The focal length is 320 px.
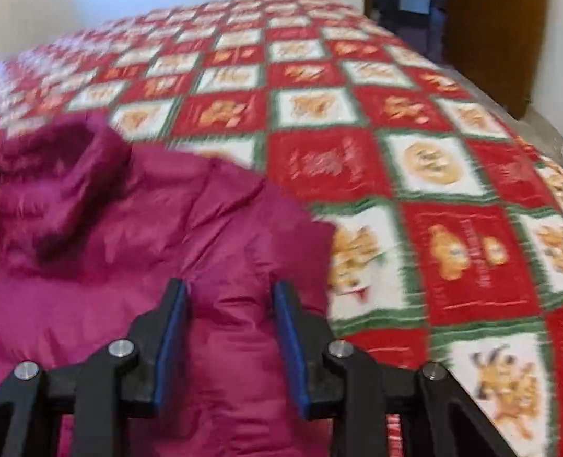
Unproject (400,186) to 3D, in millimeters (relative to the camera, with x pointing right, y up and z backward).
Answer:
(94, 31, -238)

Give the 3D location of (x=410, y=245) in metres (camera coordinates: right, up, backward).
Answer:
(0.085, -0.012, -0.200)

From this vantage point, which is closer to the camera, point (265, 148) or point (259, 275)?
point (259, 275)

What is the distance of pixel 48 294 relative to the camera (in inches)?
5.70

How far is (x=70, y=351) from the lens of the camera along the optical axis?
0.121 metres

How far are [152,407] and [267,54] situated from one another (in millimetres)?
490

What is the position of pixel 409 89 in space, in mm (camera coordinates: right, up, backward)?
(169, 169, -356)

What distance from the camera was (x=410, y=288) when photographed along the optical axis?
179 mm

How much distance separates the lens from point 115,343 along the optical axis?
7.3cm

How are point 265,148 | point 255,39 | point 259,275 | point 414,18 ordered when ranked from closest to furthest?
1. point 259,275
2. point 265,148
3. point 255,39
4. point 414,18

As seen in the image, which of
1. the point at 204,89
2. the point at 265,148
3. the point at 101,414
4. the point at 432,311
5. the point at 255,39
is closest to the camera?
the point at 101,414

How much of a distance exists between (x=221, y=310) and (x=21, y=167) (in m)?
0.191

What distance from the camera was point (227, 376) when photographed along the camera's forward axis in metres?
0.109

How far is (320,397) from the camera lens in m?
0.068

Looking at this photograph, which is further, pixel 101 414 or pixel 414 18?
pixel 414 18

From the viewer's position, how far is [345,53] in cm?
43.6

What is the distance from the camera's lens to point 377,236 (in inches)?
8.10

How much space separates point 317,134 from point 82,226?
0.701ft

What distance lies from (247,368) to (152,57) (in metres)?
0.557

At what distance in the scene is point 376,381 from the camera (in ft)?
0.226

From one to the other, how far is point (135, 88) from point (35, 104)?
225mm

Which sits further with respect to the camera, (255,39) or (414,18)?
(414,18)
